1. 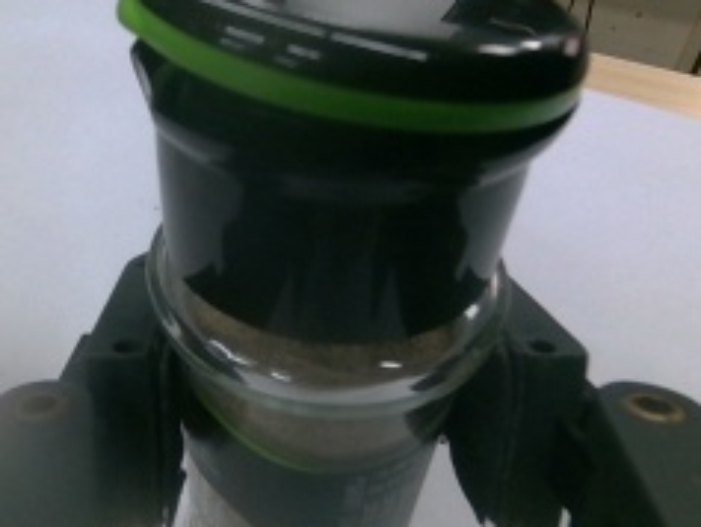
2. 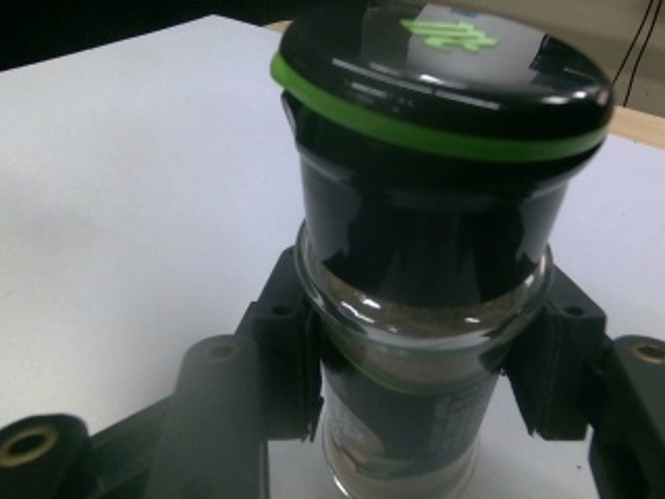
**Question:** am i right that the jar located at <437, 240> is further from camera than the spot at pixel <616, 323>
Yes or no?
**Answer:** no

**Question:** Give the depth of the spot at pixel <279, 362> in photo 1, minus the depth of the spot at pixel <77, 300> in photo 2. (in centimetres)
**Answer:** -11.4

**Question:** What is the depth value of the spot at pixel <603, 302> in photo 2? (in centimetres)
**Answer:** 16.2

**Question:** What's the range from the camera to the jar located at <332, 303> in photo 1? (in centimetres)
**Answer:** 5.8

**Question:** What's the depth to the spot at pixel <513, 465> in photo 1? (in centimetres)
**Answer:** 7.8

